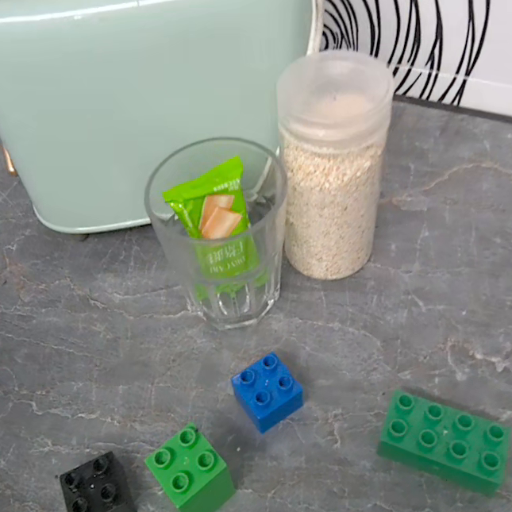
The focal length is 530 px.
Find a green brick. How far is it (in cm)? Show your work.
Pixel: (442, 440)
Edges: (434, 475), (457, 410)
Size in the image = sqrt((457 - 434)^2 + (475 - 410)^2) = 69 px
Physical size ≈ 3.5 cm
Depth = focal length * physical size / size in the image = 530 * 3.5 / 69 = 26.9 cm
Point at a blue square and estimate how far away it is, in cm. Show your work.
Pixel: (267, 390)
Edges: (251, 366), (285, 416)
Size in the image = sqrt((285 - 251)^2 + (416 - 366)^2) = 60 px
Physical size ≈ 3.4 cm
Depth = focal length * physical size / size in the image = 530 * 3.4 / 60 = 30.0 cm
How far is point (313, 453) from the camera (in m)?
0.312
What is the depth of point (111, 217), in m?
0.394
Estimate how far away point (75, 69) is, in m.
0.312
